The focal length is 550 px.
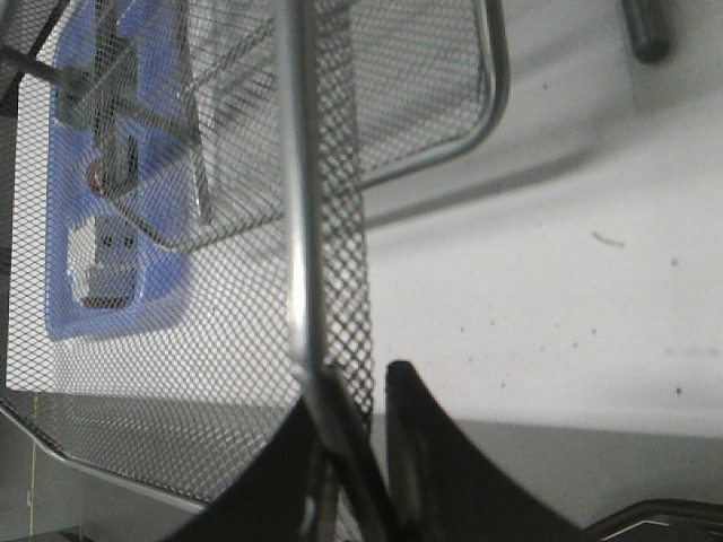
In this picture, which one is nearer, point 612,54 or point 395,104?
point 612,54

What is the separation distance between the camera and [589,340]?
0.583 ft

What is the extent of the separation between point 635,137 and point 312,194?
13.4 centimetres

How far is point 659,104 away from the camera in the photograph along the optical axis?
0.167 metres

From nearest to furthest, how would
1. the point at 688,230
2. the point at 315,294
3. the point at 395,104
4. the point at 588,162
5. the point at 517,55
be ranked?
the point at 315,294, the point at 688,230, the point at 588,162, the point at 517,55, the point at 395,104

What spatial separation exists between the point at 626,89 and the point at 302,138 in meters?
0.137

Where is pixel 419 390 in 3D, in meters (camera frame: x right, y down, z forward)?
(0.011, 0.024, 0.101)

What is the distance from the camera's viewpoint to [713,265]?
154mm

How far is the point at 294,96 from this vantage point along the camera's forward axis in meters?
0.079

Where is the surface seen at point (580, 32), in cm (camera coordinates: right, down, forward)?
(7.3, -7.5, 18.6)

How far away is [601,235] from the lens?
17.7 centimetres

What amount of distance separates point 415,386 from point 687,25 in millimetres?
138

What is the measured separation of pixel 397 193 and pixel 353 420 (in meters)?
0.169

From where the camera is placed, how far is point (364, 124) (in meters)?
0.255

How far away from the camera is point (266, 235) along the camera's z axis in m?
0.260

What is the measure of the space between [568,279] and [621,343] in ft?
0.084

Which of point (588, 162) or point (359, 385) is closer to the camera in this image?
point (359, 385)

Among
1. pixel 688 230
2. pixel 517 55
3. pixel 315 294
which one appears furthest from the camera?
pixel 517 55

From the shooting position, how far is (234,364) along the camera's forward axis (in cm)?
22.7

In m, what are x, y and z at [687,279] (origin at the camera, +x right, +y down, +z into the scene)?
(0.093, 0.006, 0.159)

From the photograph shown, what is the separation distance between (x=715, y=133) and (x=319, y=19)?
12.8cm

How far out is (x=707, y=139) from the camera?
157 millimetres

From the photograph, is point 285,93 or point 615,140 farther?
point 615,140
